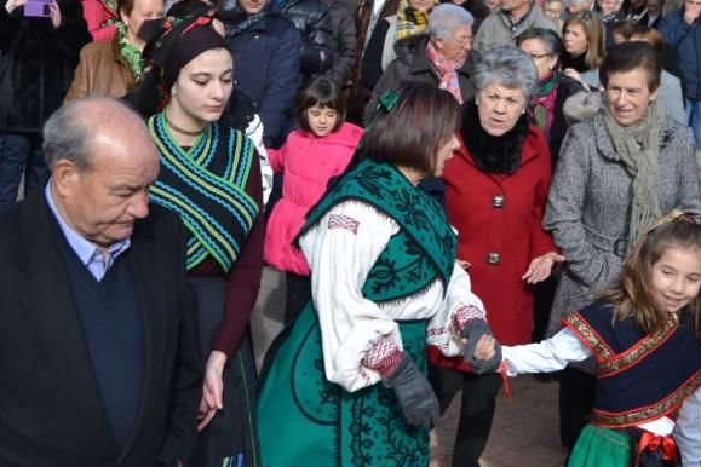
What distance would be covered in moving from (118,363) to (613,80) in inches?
129

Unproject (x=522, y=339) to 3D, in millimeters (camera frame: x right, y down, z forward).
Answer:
(734, 452, 5829)

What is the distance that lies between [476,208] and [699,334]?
4.49 feet

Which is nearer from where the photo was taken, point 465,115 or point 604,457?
point 604,457

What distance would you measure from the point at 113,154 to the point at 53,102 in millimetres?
5005

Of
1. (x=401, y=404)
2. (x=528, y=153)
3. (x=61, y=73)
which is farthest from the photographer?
(x=61, y=73)

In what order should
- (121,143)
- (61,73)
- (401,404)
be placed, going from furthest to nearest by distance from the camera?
(61,73) > (401,404) > (121,143)

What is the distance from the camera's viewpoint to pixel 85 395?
9.76 ft

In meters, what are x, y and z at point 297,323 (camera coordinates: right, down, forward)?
(-0.17, 0.29, 4.41)

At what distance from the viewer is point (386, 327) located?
407cm

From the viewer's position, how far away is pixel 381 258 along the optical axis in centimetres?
413

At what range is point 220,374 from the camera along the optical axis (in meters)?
4.07

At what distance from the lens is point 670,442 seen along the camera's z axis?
4447 mm

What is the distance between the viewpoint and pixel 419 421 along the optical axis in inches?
161

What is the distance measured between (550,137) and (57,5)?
2.91 meters

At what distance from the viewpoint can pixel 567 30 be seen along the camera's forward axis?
28.1 feet

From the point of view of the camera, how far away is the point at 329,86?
6837 mm

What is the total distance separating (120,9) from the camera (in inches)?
279

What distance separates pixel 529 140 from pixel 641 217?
0.57 m

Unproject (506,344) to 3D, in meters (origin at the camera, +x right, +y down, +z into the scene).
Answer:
(0.66, 0.47, 5.74)

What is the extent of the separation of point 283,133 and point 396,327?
160 inches

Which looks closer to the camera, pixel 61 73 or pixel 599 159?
pixel 599 159

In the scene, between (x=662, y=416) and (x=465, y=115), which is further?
(x=465, y=115)
